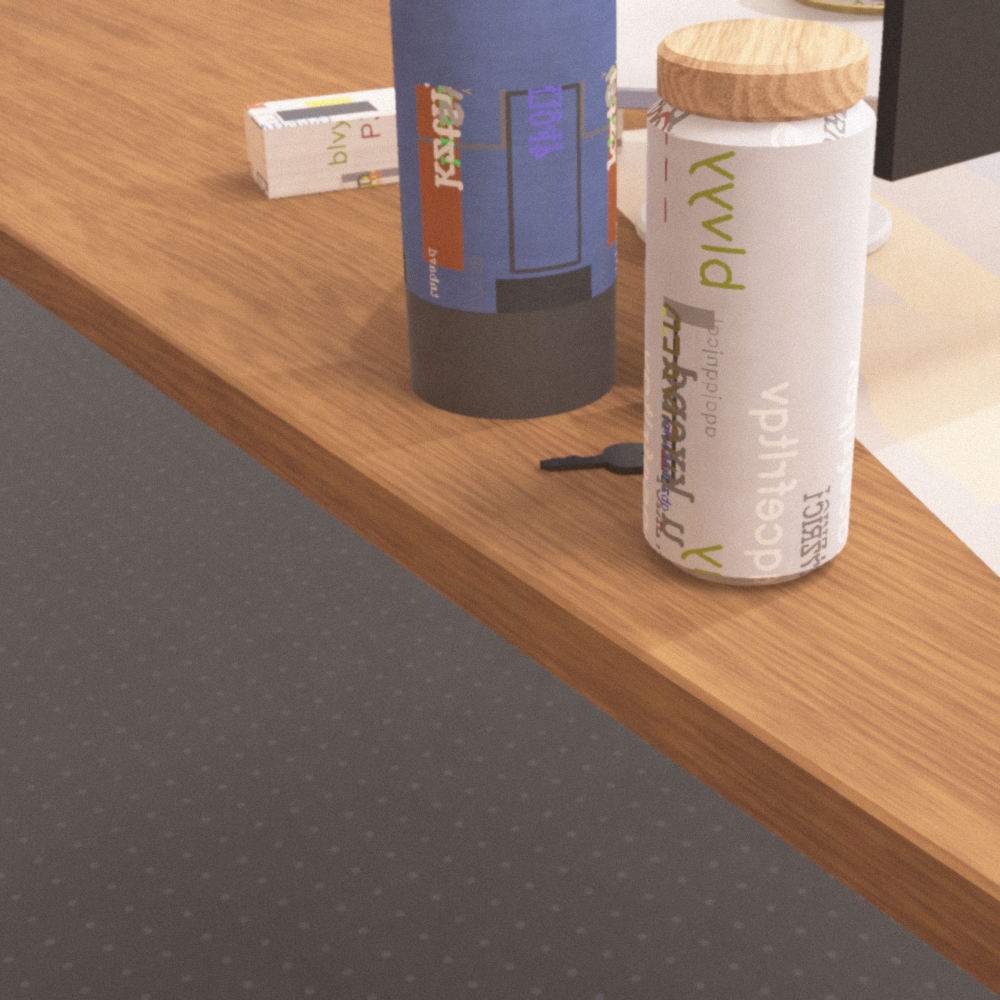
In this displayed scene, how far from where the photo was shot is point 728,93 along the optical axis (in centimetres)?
47.5

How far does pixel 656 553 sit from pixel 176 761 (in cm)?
103.5

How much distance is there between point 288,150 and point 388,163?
5.0 centimetres

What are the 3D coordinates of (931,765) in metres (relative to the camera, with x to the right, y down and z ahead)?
(0.107, 0.066, 0.461)

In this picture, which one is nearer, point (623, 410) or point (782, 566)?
point (782, 566)

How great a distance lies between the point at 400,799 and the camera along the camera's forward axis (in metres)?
1.472

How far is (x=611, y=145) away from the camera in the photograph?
0.631 meters

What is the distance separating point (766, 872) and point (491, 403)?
2.687 feet

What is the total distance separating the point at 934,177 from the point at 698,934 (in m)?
0.640

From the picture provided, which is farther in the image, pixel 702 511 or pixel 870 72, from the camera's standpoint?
pixel 870 72

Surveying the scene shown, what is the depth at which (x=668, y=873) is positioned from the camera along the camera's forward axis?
54.39 inches

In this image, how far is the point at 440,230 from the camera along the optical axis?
0.627m

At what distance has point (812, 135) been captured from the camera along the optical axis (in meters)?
0.479

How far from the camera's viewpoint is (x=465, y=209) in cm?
61.9

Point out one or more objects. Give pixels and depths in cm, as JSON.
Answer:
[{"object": "key", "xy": [610, 460], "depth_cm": 61.2}]

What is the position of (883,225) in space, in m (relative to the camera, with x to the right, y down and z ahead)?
(0.165, -0.118, 0.799)

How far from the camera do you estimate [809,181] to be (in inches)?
18.99

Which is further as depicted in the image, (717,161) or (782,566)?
(782,566)
